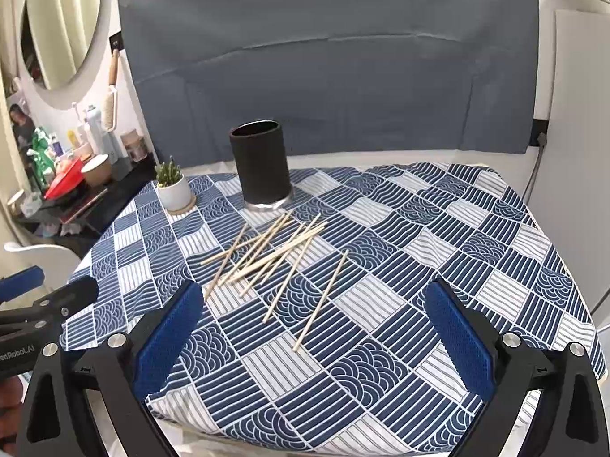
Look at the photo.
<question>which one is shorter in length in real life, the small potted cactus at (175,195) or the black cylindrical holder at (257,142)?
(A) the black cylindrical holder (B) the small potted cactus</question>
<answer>(B)</answer>
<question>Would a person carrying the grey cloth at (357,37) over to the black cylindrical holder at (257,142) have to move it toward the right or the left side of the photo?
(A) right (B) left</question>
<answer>(B)</answer>
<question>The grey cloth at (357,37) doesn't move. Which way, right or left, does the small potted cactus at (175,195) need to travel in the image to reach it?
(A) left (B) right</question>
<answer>(B)</answer>
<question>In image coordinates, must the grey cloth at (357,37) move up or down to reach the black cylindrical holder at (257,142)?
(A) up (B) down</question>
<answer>(B)</answer>
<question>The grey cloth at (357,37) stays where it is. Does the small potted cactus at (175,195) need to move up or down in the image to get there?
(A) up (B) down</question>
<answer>(A)</answer>
